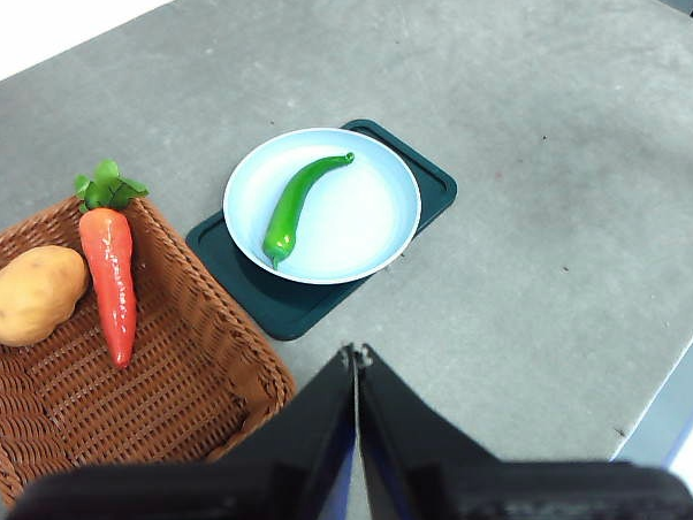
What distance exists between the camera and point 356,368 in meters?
0.115

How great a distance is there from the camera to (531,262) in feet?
1.746

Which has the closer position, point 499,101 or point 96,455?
point 96,455

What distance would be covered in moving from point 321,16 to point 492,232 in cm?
42.2

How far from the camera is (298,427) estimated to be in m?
0.089

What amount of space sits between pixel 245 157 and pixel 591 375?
426 millimetres

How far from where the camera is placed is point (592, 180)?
1.951 feet

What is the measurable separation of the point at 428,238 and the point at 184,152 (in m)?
0.296

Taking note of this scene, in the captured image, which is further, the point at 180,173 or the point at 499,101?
the point at 499,101

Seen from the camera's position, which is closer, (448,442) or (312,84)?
(448,442)

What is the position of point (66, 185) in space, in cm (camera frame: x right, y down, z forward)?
(-30.2, -8.0, 57.3)

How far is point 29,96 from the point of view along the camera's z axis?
64.6cm

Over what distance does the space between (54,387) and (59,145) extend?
29.9 centimetres

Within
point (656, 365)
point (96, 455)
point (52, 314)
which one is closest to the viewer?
point (96, 455)

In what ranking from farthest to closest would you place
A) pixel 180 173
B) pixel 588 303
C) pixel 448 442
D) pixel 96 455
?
pixel 180 173, pixel 588 303, pixel 96 455, pixel 448 442

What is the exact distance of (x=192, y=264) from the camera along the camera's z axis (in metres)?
0.450

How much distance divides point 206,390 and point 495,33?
616 mm

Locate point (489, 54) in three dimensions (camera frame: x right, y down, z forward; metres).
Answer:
(0.196, -0.282, 0.713)

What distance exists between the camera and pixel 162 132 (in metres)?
0.620

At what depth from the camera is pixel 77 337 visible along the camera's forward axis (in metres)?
0.466

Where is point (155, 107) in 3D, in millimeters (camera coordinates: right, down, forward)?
(-232, -186, 642)

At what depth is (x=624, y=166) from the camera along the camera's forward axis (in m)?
0.607

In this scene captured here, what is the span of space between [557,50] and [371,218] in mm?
400
